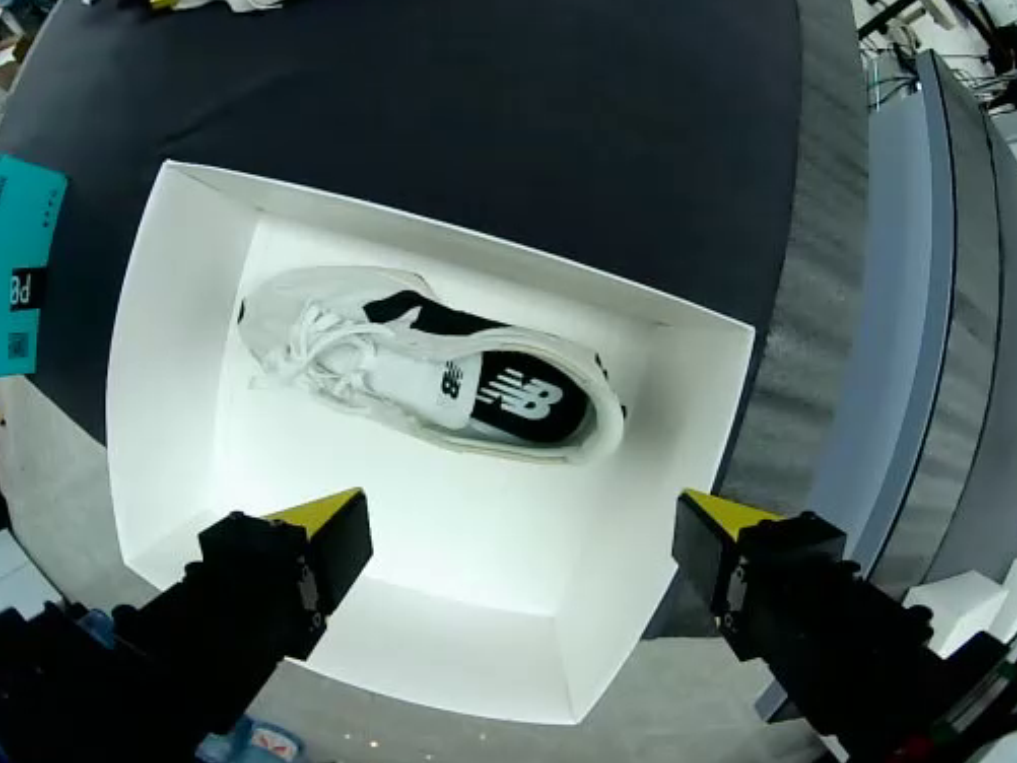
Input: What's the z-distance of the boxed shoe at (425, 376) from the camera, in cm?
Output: 25.8 centimeters
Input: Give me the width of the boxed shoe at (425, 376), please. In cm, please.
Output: 8.6 centimeters
